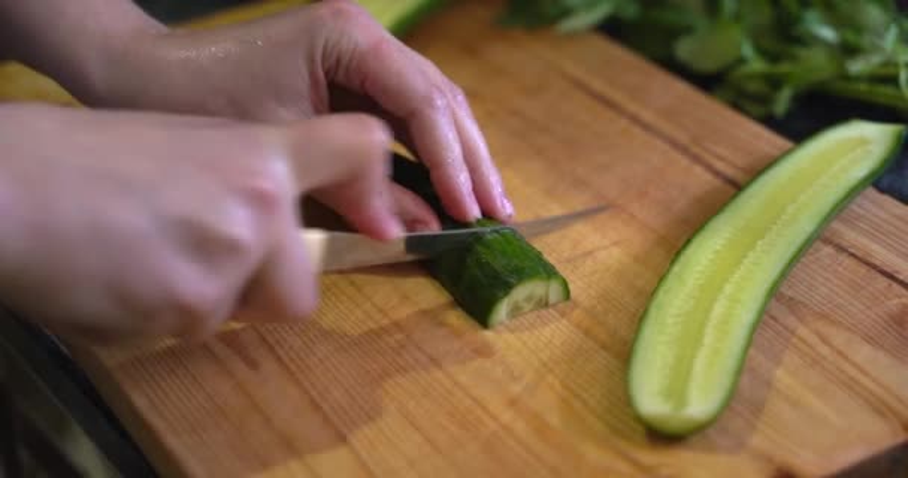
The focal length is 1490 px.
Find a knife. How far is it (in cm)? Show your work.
Position in the image: (414, 242)
Endpoints: (309, 254), (605, 209)
Size in pixels = sqrt((605 - 309)**2 + (254 - 209)**2) = 299 px
Physical size ~ 12.4 cm
Depth = focal length * physical size / size in pixels = 1490 * 12.4 / 299 = 61.8 cm
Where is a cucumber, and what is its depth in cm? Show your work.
Position in the image: (744, 272)
Endpoints: (636, 413), (860, 120)
Size in pixels = sqrt((860 - 636)**2 + (413 - 120)**2) = 369 px
Physical size ~ 15.6 cm
Depth = focal length * physical size / size in pixels = 1490 * 15.6 / 369 = 63.0 cm
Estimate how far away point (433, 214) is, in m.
0.645
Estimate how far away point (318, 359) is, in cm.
60.1
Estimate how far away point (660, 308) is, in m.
0.614
